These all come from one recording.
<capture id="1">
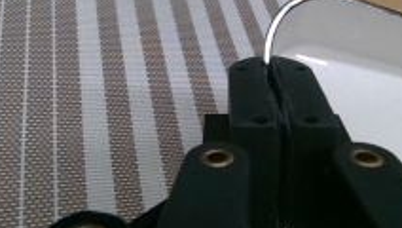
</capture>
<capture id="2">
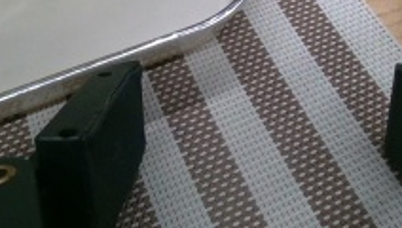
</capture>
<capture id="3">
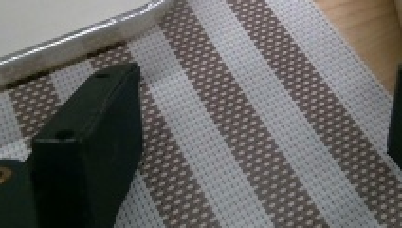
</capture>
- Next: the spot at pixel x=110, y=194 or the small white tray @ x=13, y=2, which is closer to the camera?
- The spot at pixel x=110, y=194
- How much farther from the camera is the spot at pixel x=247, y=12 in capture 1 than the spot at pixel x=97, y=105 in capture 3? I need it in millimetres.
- 196 mm
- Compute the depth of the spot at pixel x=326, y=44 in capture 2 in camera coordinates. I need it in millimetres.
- 118 mm
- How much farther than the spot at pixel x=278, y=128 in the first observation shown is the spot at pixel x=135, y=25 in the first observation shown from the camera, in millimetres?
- 160 mm
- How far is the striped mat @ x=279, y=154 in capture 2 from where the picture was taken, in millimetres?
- 105 mm
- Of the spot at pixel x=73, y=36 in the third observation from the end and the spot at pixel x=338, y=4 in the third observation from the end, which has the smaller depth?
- The spot at pixel x=338, y=4 in the third observation from the end
